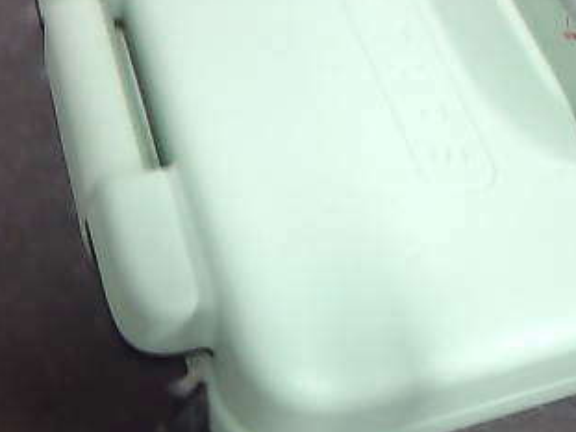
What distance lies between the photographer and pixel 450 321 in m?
0.237

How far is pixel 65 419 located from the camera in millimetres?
297

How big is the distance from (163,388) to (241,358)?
3.38 inches

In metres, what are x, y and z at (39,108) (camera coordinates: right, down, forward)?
(-0.099, -0.044, 0.362)

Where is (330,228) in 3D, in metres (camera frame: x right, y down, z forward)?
(0.012, 0.004, 0.248)

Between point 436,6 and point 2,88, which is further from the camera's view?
point 2,88

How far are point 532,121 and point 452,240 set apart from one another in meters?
0.061

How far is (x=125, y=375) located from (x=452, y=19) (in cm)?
17.3

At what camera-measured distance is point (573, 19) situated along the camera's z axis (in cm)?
27.6

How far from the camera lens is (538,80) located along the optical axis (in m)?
0.293

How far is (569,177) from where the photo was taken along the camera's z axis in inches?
10.69

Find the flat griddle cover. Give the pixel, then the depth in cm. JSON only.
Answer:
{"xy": [352, 108], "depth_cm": 27.3}

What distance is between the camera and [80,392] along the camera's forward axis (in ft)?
0.991

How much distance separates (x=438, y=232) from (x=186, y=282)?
0.075m

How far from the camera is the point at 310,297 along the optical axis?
0.771 feet

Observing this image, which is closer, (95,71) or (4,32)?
(95,71)

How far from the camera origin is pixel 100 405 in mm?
301

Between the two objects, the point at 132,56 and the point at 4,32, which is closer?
the point at 132,56
